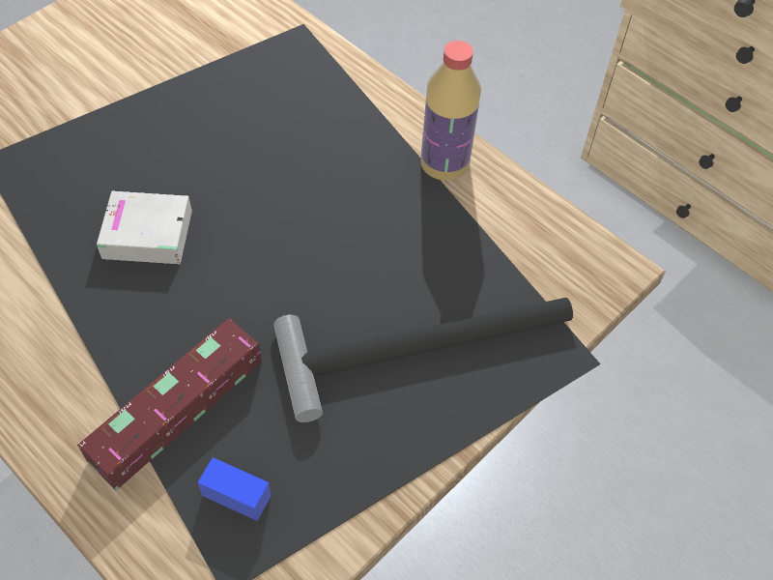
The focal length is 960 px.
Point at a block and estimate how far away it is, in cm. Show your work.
Position in the image: (235, 488)
Edges: (203, 474), (266, 503)
Size in pixels = √((266 − 203)² + (503 − 474)²) = 69 px
Actual size ≈ 6.4 cm
Depth = focal length × actual size / size in pixels = 960 × 6.4 / 69 = 89.0 cm
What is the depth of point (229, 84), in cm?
119.1
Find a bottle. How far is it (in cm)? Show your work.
Position in the image: (450, 114)
Edges: (426, 107), (477, 113)
Size in pixels = √((477 − 426)² + (113 − 107)²) = 51 px
Actual size ≈ 5.5 cm
Depth = focal length × actual size / size in pixels = 960 × 5.5 / 51 = 103.5 cm
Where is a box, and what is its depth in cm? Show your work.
Position in the image: (170, 403)
Edges: (95, 469), (247, 334)
Size in pixels = √((247 − 95)² + (469 − 334)²) = 203 px
Actual size ≈ 19.0 cm
Depth = focal length × actual size / size in pixels = 960 × 19.0 / 203 = 89.9 cm
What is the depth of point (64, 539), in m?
1.644
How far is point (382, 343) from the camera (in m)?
0.965
